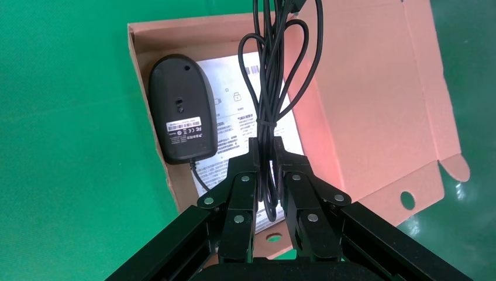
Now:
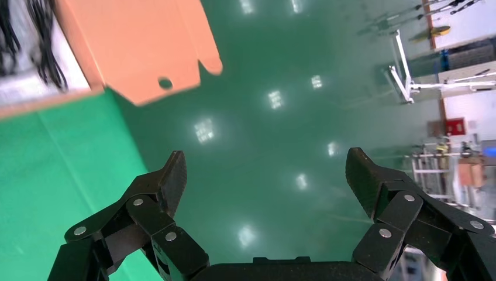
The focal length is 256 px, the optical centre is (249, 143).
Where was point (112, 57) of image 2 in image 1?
[357, 172]
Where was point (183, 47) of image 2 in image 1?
[426, 148]
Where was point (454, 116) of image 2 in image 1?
out of view
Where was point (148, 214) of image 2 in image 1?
on the gripper
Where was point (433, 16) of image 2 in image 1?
out of view
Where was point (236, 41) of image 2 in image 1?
hidden
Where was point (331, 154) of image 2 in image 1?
out of view
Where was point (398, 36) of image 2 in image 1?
out of view
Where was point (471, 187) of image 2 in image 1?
out of view
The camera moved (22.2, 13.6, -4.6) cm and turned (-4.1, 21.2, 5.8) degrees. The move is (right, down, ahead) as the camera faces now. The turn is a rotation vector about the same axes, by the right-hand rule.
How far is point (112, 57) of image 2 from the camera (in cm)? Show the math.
Match in image 1: (357, 172)
Lens distortion: small
Corrected for the turn = (357, 172) rotated by (4.1, -21.2, -5.8) degrees = (258, 146)
Disparity in x = 258 - 112 = 146 px
Pixels from centre = 258 - 249 = 9 px
Depth = (focal length · move right - pixels from centre · move ahead) / disparity = (256 · 22.2 - 9 · (-4.6)) / 146 = (5683.2 - (-41.4)) / 146 = 5724.6 / 146 = 39.2 cm
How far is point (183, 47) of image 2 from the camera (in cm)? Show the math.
Match in image 1: (426, 148)
Lens distortion: small
Corrected for the turn = (426, 148) rotated by (4.1, -21.2, -5.8) degrees = (310, 119)
Disparity in x = 310 - 183 = 127 px
Pixels from centre = 310 - 249 = 61 px
Depth = (focal length · move right - pixels from centre · move ahead) / disparity = (256 · 22.2 - 61 · (-4.6)) / 127 = (5683.2 - (-280.6)) / 127 = 5963.8 / 127 = 47.0 cm
